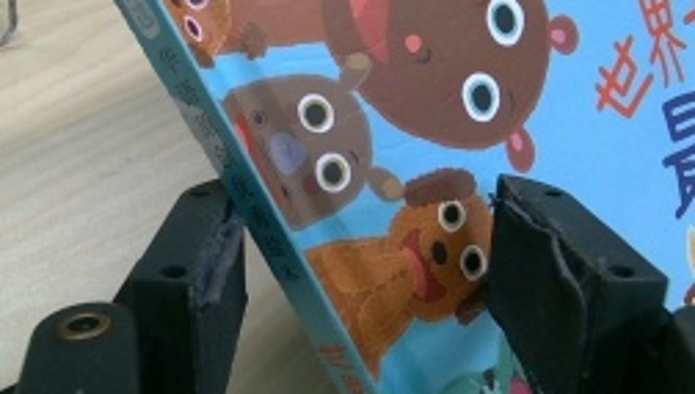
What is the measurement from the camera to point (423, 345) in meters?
0.10

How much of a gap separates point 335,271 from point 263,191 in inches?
0.66

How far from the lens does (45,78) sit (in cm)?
22.0

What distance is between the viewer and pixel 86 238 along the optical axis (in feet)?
0.62

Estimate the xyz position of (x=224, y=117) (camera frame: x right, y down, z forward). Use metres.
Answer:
(-0.018, -0.012, 0.085)

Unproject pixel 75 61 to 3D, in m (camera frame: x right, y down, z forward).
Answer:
(-0.107, -0.053, 0.231)

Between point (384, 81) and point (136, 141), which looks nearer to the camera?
point (384, 81)

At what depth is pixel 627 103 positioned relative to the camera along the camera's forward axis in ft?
0.44

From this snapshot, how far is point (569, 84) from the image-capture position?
0.12 m

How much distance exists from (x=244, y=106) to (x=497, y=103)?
5.0cm

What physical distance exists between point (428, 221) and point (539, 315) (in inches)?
0.98

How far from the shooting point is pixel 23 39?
0.23m

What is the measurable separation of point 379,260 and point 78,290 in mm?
121

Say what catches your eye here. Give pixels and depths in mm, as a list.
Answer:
- cover (619,28): 132 mm

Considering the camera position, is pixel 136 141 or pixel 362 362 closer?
pixel 362 362

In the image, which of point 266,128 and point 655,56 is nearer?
point 266,128

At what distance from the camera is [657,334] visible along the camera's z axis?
2.82 inches

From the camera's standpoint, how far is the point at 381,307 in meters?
0.10
